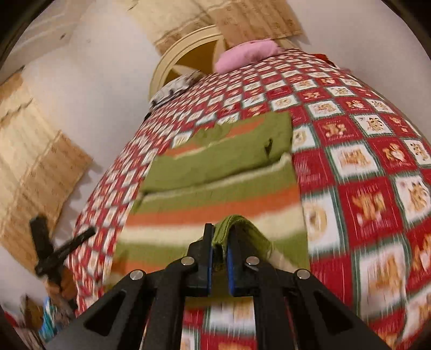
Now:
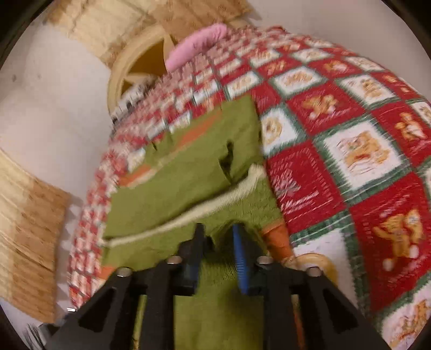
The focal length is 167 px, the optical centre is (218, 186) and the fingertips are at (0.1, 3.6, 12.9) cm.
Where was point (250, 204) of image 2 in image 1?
[278, 175]
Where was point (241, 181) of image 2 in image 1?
[275, 162]
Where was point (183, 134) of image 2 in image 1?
[232, 127]
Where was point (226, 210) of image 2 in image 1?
[262, 177]
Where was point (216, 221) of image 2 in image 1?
[255, 183]
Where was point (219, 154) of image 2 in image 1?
[262, 144]
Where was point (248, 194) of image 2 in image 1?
[277, 170]
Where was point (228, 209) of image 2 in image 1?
[263, 176]
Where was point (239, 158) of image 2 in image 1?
[276, 148]
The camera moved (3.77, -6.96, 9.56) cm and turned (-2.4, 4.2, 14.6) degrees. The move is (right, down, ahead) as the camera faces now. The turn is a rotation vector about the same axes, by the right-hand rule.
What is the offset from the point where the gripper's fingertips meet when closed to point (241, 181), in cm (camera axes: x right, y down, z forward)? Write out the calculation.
In image 1: (275, 162)
Lens distortion: too large to triangulate
Depth by eye ≈ 18.5 cm
Right of the camera = (x - centre x) * depth / focal length = (241 - 218) * 18.5 / 167 = 2.5 cm
Down from the camera = (y - centre y) * depth / focal length = (181 - 186) * 18.5 / 167 = -0.6 cm
From the fingertips = (right, down, depth) - fingertips = (2.5, -0.6, 18.5) - (0.1, 3.6, 12.9) = (2.4, -4.2, 5.6) cm
Would the fingertips close on that exact spot? no
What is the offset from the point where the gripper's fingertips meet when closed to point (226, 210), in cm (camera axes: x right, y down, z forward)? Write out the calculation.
In image 1: (262, 177)
Lens distortion: small
With the camera's turn undone = (262, 177) rotated by (2.4, -4.2, -14.6) degrees = (245, 161)
Parallax in y = 161 - 210 = -49 px
Pixels from centre = 161 - 186 = -25 px
Depth = (focal length * move down - pixels from centre * move ahead) / parallax = (167 * (-6.96) - (-25) * 9.56) / (-49) = (-1162.32 - (-239)) / (-49) = -923.32 / (-49) = 18.8 cm
Right of the camera = (x - centre x) * depth / focal length = (226 - 218) * 18.8 / 167 = 0.9 cm
Down from the camera = (y - centre y) * depth / focal length = (210 - 186) * 18.8 / 167 = 2.7 cm
From the fingertips = (right, down, depth) - fingertips = (0.9, 2.7, 18.8) - (0.1, 3.6, 12.9) = (0.8, -0.9, 5.9) cm
Would the fingertips close on that exact spot? no
